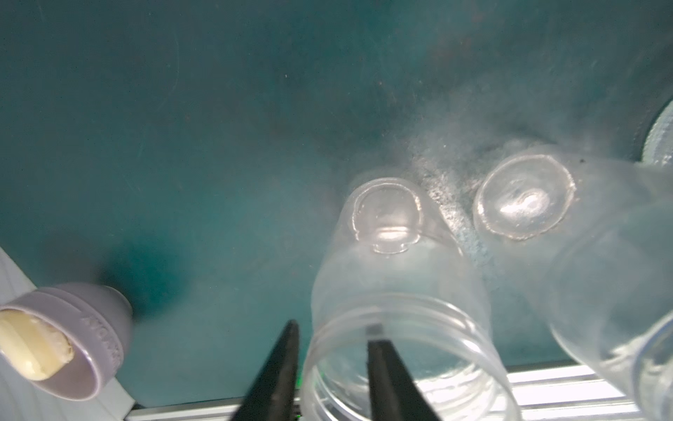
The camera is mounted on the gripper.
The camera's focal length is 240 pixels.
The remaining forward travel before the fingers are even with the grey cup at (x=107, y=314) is 10 cm.
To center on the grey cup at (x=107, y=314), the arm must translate left.
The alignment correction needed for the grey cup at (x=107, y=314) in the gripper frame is 22 cm left and 11 cm down.
